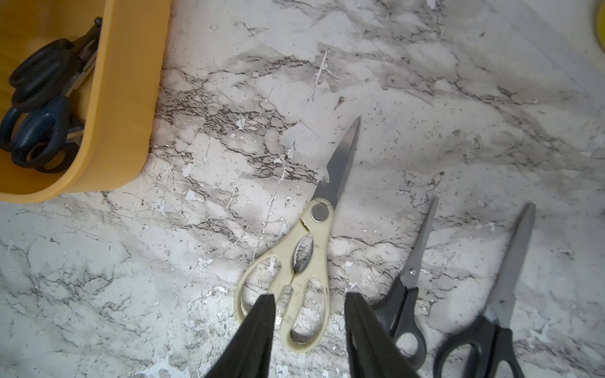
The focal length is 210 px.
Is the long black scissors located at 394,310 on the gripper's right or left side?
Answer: Right
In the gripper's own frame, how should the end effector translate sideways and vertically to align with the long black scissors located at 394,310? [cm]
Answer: Right by 7.4 centimetres, down by 7.5 centimetres
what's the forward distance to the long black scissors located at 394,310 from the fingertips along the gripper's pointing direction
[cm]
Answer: 5.3 centimetres
